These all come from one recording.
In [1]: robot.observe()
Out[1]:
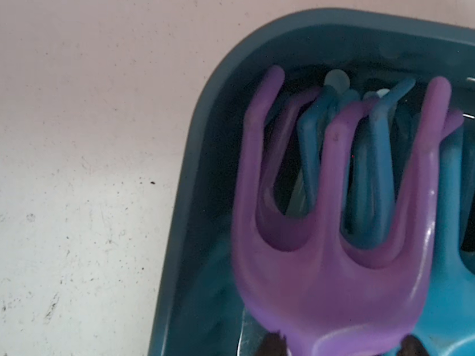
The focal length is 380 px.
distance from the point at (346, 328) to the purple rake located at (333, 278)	1.6 cm.
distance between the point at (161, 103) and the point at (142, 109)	1.0 cm.
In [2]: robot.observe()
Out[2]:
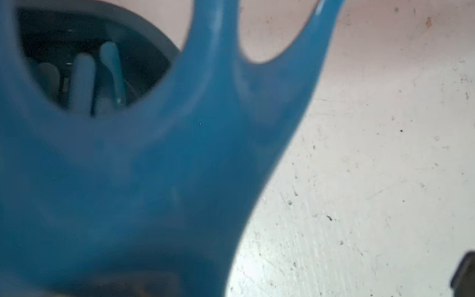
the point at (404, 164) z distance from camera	26.7 cm.
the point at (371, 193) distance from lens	26.1 cm.
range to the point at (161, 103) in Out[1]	21.0 cm.
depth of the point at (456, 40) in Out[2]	27.1 cm.
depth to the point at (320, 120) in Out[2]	24.0 cm.
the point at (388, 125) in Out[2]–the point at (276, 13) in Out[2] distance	10.1 cm.
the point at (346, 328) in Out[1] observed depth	12.8 cm.
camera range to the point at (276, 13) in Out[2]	22.0 cm.
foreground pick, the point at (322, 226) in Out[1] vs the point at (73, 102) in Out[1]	The point at (322, 226) in Out[1].
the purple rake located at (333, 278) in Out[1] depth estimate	13.0 cm.
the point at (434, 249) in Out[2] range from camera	28.5 cm.
